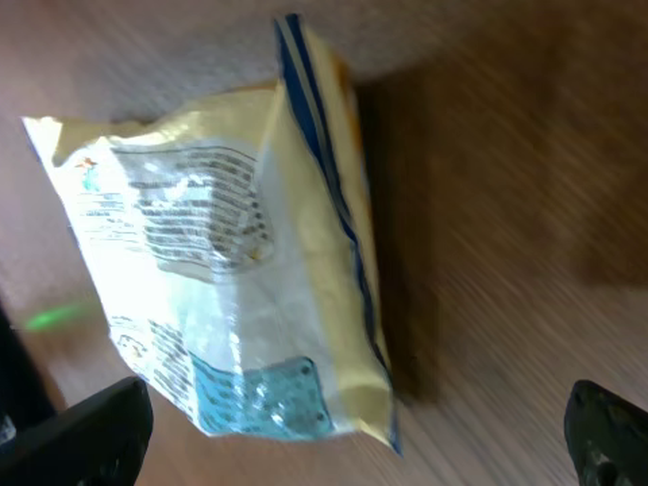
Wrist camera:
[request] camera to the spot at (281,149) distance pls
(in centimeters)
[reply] The depth is 11.9 cm.
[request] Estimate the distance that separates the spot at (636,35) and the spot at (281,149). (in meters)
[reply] About 0.091 m.
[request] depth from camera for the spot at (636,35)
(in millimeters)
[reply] 97 mm, roughly.
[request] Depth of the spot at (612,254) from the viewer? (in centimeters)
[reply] I'd estimate 10.8 cm.
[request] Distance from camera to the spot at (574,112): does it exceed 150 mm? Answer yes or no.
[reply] No
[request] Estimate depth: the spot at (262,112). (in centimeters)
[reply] The camera is 12.2 cm from the spot at (262,112).
